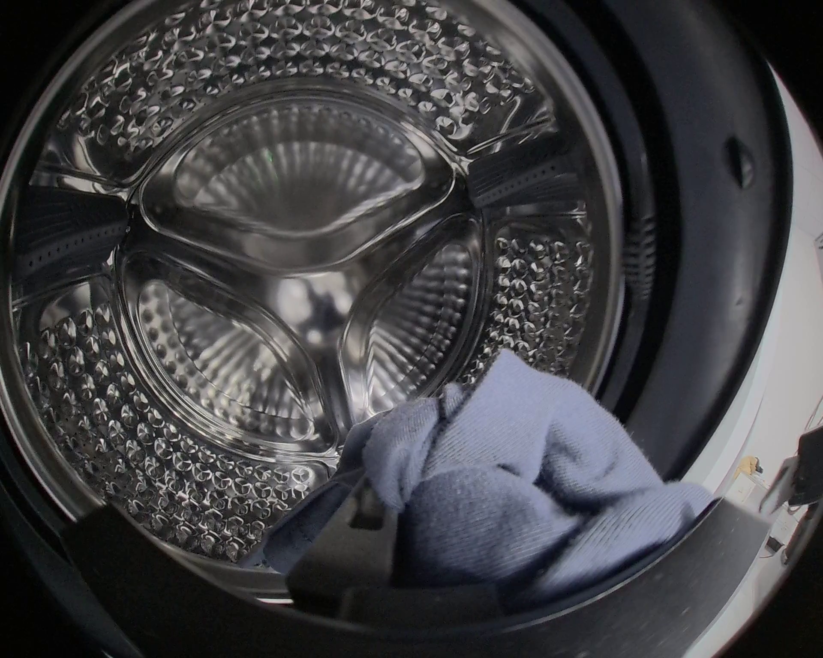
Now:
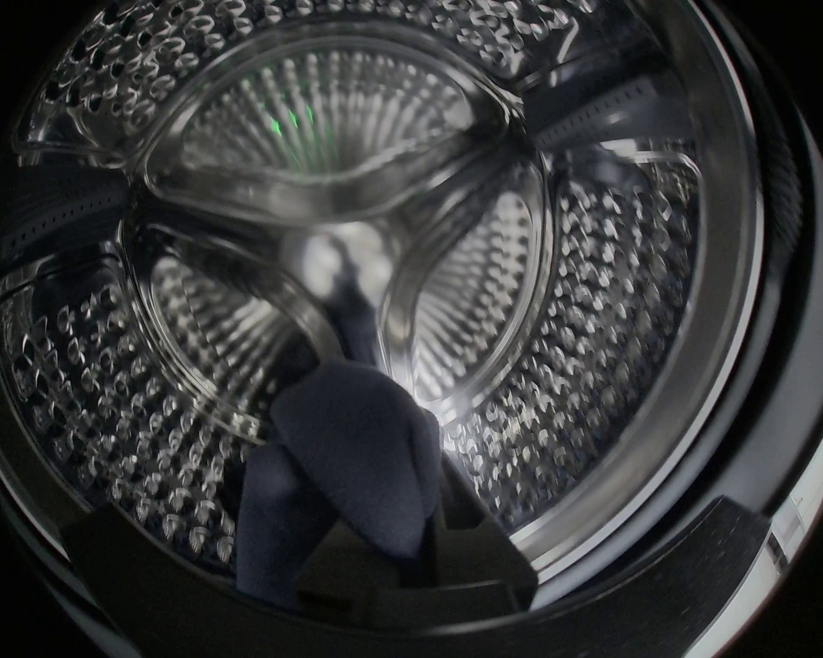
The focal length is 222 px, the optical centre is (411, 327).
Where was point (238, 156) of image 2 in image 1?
[224, 195]
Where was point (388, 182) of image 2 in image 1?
[351, 233]
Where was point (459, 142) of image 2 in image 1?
[412, 199]
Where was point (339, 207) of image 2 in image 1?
[309, 253]
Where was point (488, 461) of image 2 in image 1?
hidden
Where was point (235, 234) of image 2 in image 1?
[220, 269]
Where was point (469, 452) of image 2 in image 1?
hidden
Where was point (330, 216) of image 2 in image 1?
[302, 261]
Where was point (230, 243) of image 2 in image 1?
[215, 277]
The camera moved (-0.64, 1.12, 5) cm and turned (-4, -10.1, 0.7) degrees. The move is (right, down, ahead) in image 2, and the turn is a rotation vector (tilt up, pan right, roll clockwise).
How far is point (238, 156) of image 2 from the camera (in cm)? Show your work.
In image 1: (224, 195)
Lens distortion: too large to triangulate
Estimated depth: about 13.0 cm
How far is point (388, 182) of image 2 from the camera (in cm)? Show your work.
In image 1: (351, 233)
Lens distortion: too large to triangulate
Estimated depth: about 16.7 cm
